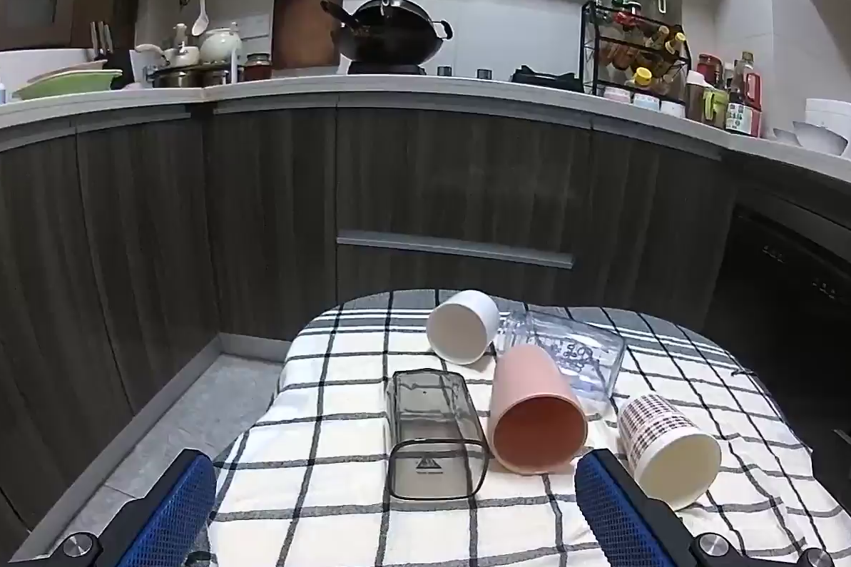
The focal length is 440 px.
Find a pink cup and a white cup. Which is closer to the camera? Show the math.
Pink cup: pixel (533, 411), depth ≈ 34.2 cm
White cup: pixel (464, 326), depth ≈ 44.1 cm
Depths: 34.2 < 44.1
Closer to the camera: pink cup
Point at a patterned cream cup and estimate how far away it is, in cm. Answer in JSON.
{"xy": [668, 443], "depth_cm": 25.3}
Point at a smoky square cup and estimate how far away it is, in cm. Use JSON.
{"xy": [433, 436], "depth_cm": 34.7}
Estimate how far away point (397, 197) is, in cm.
102.0
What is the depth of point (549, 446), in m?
0.324
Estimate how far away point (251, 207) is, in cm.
109.3
